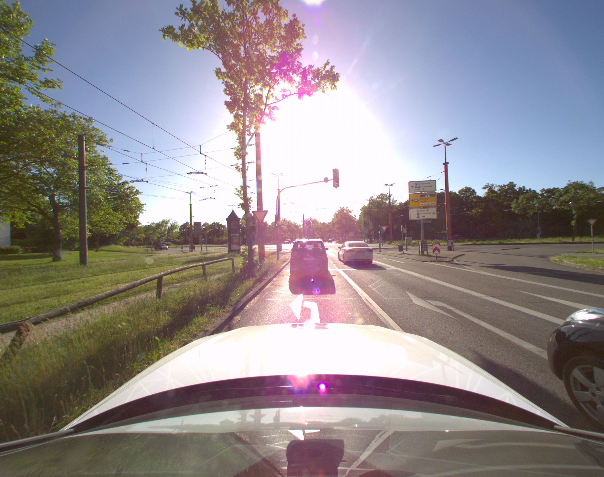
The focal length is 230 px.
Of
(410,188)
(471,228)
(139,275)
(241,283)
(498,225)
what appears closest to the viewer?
(241,283)

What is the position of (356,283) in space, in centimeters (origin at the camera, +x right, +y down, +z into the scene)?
(176, 158, 789)

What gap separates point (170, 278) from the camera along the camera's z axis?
30.4ft

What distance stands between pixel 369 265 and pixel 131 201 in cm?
2635

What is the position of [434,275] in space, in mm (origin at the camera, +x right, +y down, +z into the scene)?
(5214, 1548, 9198)

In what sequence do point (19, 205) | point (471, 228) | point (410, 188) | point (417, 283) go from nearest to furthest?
1. point (417, 283)
2. point (410, 188)
3. point (19, 205)
4. point (471, 228)

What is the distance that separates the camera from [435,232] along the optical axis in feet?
209

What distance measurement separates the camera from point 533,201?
40174 millimetres

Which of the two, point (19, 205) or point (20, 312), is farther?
point (19, 205)

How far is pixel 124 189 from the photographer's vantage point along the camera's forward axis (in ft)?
82.0

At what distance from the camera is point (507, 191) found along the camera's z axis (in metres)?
56.7

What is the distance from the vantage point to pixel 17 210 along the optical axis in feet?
84.6

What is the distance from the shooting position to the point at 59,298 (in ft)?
20.5

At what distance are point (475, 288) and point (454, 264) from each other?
6.60 meters

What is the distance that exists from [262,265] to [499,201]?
71.0 meters

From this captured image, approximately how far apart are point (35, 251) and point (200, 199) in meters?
38.2

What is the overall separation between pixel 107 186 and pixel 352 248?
2547 centimetres

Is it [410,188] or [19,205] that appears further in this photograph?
[19,205]

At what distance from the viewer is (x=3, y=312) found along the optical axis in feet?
15.6

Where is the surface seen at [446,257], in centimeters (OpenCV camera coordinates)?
(1007, 145, 1622)

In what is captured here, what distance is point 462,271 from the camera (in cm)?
1035

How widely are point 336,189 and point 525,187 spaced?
65.9 m
